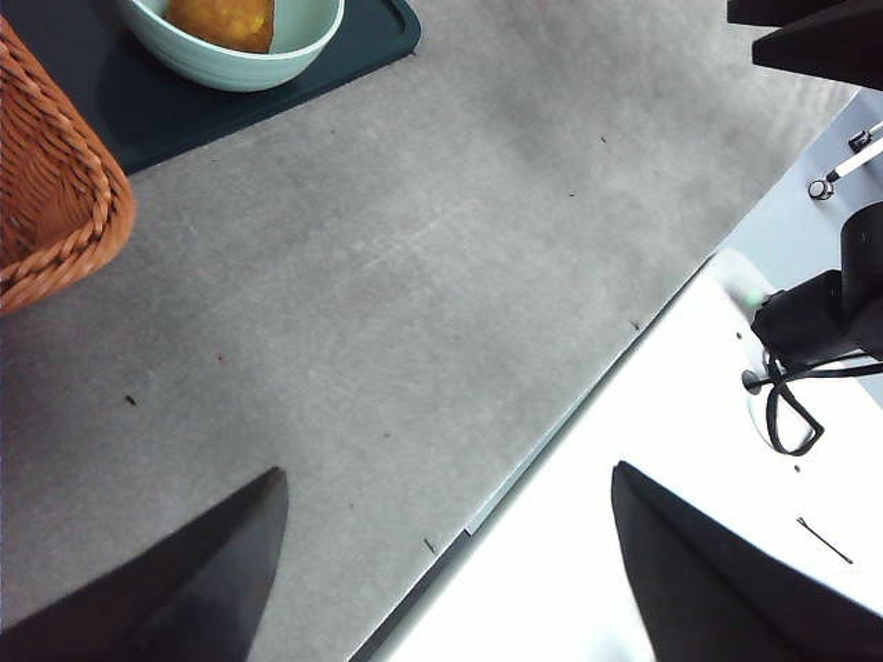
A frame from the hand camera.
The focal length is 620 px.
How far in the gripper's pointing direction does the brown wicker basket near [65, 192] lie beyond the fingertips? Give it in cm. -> 15.5 cm
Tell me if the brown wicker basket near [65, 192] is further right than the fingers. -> No
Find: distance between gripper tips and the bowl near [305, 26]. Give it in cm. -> 32.4 cm
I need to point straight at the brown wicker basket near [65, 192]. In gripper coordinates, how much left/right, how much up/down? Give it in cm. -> Left: 15.9 cm, then up: 3.4 cm
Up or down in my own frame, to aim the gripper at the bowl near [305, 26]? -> Up
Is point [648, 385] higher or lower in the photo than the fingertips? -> Higher
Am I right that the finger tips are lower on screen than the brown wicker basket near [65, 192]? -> Yes
